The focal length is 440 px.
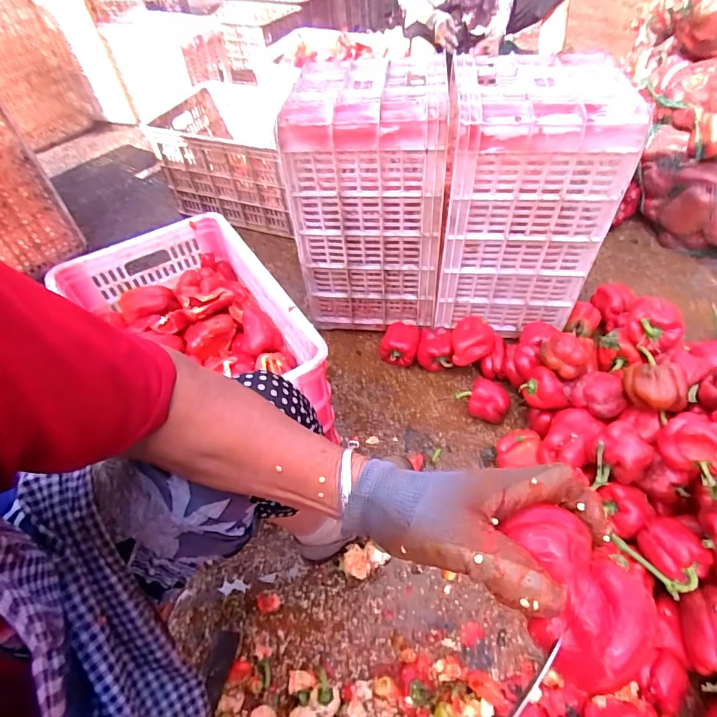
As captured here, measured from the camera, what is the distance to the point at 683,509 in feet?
2.207

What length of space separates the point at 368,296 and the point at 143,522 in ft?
2.366

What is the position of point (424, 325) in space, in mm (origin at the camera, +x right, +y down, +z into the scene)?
(156, -79, 1040)

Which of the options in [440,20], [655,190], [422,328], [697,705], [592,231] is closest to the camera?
[697,705]

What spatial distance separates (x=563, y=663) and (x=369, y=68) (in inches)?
38.69

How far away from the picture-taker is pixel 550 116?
688mm

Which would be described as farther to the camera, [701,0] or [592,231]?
[701,0]

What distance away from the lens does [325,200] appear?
2.736 ft

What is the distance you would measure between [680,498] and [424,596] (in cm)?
42.7

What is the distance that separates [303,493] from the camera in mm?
307

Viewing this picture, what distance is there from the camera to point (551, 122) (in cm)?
68.8

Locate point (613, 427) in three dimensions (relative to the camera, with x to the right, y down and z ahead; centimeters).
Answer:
(40.1, 10.9, 68.6)

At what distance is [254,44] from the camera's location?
233.0 cm

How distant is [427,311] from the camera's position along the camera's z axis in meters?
1.011

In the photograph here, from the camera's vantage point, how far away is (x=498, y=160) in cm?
72.8

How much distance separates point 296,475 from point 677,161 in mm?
1401

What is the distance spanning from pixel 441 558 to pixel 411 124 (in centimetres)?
68.6

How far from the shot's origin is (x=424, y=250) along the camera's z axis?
888mm

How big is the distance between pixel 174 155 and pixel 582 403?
1.331 meters

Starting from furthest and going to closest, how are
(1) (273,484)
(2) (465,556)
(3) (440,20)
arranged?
(3) (440,20) > (1) (273,484) > (2) (465,556)

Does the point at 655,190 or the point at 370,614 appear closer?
the point at 370,614

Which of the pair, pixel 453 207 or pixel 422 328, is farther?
pixel 422 328

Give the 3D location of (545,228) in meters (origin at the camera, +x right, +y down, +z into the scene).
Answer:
(0.349, -0.242, 0.814)
